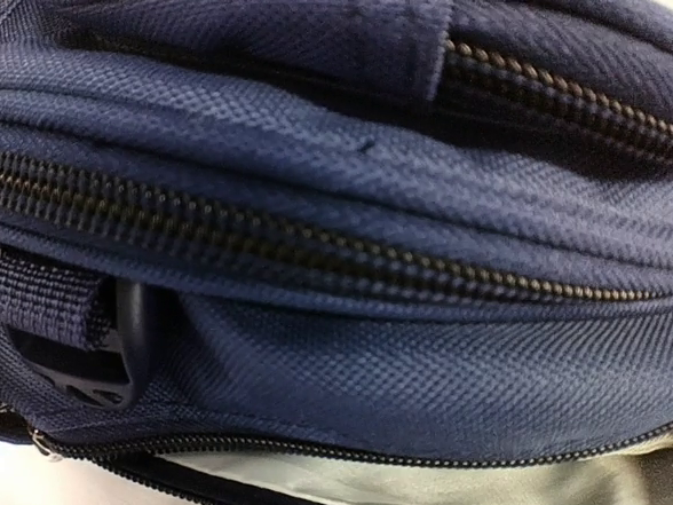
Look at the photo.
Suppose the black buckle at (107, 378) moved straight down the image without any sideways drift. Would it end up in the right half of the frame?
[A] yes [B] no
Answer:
B
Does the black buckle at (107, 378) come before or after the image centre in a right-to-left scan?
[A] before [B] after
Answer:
B
